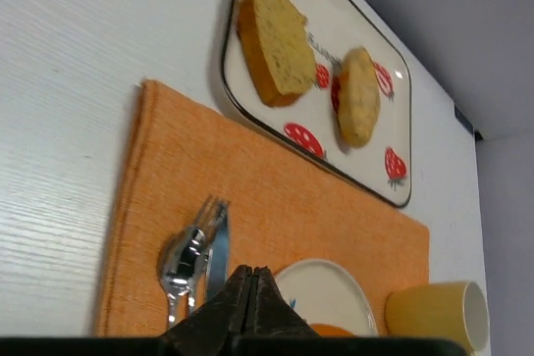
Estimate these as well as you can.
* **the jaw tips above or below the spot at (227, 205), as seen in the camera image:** below
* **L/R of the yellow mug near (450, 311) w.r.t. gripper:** right
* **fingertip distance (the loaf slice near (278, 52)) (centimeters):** 30.7
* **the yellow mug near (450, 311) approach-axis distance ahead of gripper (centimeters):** 12.1
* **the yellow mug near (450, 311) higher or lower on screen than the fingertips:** lower
